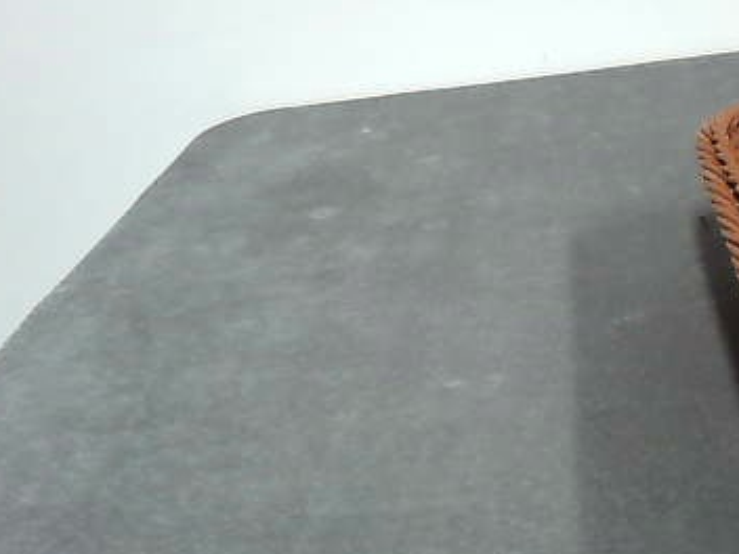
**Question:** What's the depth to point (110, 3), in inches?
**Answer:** Point (110, 3) appears at a camera distance of 29.5 inches.

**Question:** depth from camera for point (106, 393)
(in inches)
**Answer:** The estimated depth of point (106, 393) from the camera is 16.5 inches.

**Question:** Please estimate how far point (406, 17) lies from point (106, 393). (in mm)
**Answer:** In the real scene, point (406, 17) and point (106, 393) are separated by 400 millimeters, point to point.

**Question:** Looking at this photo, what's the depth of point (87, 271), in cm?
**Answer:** Relative to the camera, point (87, 271) sits at a depth of 54.8 centimeters.

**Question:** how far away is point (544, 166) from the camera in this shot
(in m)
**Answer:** The depth of point (544, 166) is 0.560 meters.

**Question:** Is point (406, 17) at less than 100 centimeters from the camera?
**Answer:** yep

